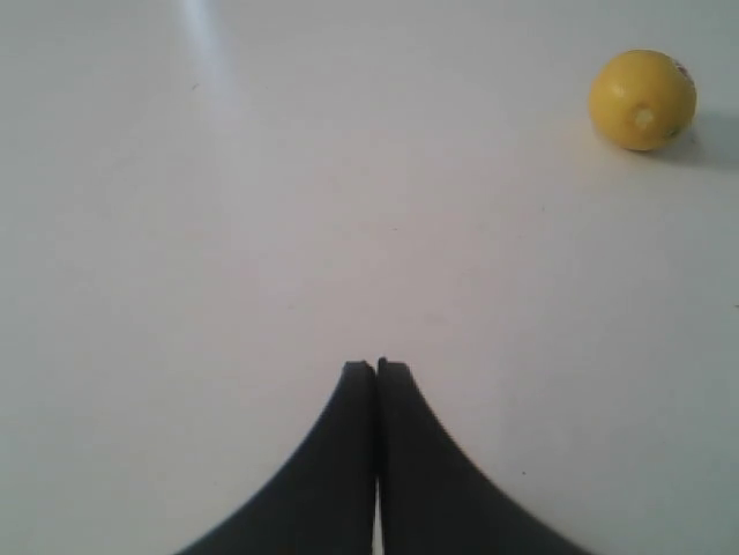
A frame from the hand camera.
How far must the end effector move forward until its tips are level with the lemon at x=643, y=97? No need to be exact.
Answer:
24 cm
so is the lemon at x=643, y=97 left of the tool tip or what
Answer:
No
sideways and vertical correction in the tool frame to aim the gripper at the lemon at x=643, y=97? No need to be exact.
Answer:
16 cm to the right, 4 cm up
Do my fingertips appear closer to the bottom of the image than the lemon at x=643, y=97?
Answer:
Yes
